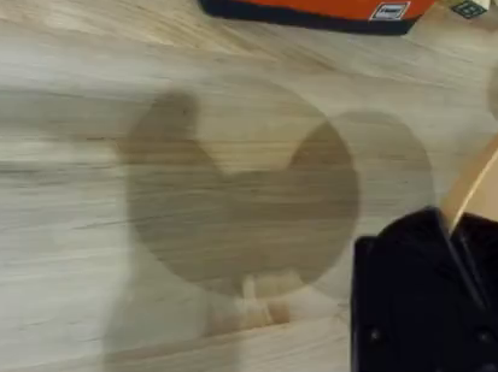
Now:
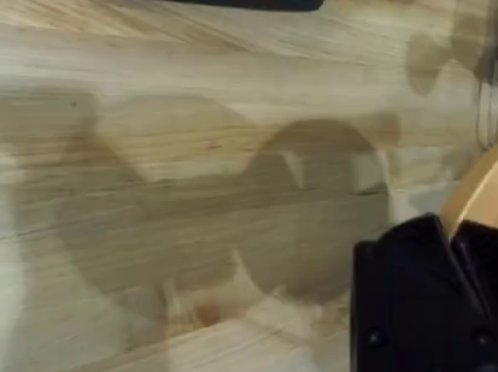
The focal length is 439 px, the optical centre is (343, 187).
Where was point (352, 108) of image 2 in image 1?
[431, 130]
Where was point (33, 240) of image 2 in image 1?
[140, 226]
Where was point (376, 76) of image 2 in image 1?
[458, 100]
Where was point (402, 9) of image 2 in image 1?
[488, 35]
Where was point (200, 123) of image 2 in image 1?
[289, 135]
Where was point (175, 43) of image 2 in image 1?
[274, 62]
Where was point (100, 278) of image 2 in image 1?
[191, 267]
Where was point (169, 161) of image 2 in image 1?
[258, 168]
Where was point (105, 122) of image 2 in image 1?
[208, 128]
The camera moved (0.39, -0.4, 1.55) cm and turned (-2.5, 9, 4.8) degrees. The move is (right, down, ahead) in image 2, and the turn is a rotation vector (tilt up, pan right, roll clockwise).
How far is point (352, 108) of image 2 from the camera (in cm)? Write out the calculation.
Same point in image 1: (431, 130)
Lens distortion: small
Corrected for the turn = (431, 130) rotated by (2.5, -9, -4.8) degrees = (356, 107)
Shift in x = 356 − 352 = 4 px, too small to triangulate
Estimated depth ≈ 45.7 cm
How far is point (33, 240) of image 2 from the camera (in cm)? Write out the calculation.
Same point in image 1: (140, 226)
Lens distortion: small
Corrected for the turn = (140, 226) rotated by (2.5, -9, -4.8) degrees = (54, 231)
Shift in x = 54 − 33 = 21 px
Pixels from centre = 54 − 343 = -289 px
Depth = (focal length × move right − pixels from centre × move ahead) ÷ shift = (439 × 0.39 − (-289) × 1.55) ÷ 21 = (171.21 − (-447.95)) ÷ 21 = 619.16 ÷ 21 = 29.5 cm
